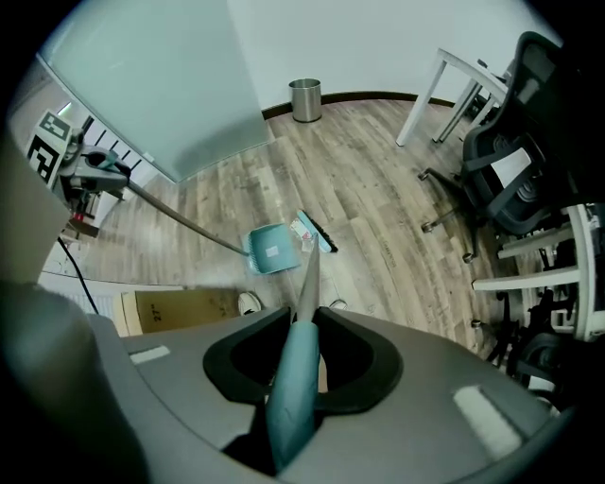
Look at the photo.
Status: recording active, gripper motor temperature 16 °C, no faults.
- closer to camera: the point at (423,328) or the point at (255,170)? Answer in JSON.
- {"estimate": "point at (423,328)"}
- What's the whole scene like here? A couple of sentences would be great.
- This is an office-like room with a wood-look floor, pale walls and a frosted panel, seen through a fisheye lens. A blue-green dustpan and a brush are near the middle of the floor, with a metal bin by the wall. Black office chairs and white-legged desks stand on the right, and a cardboard box is at the lower left.
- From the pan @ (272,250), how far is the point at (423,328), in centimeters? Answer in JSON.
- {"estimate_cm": 92.1}
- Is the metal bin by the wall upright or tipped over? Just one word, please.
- Upright
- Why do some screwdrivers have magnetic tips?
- A magnetic tip holds steel screws in place so they are easier to position and don't fall off.
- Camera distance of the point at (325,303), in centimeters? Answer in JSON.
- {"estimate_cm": 63.9}
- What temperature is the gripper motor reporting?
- The gripper motor is reporting 16 °C.
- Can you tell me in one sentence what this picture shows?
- It shows a wide-angle view down onto an office floor where a long-handled brush and a dustpan are being used for sweeping.
